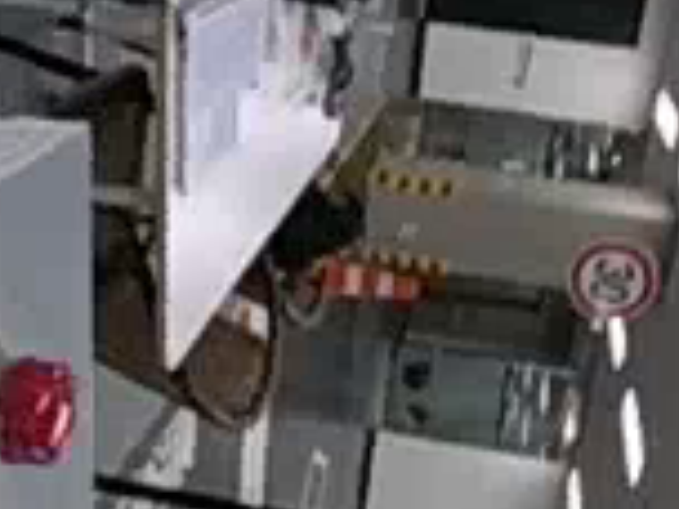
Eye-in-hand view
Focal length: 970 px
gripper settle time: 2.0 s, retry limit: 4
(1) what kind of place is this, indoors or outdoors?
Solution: indoors, looks like a workshop or lab
(2) dist the point at <29, 212> to the spot at pixel <676, 363>? Tell me briefly.
Solution: Approximately 757 cm.
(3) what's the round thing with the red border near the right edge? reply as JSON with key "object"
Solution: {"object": "sign"}
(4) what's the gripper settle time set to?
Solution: 2.0 s
(5) Nearer to camera: the spot at pixel <524, 301>, or the point at <29, 212>? Tell me briefly.
Solution: The point at <29, 212>, by the look of it.
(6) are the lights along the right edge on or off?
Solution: on
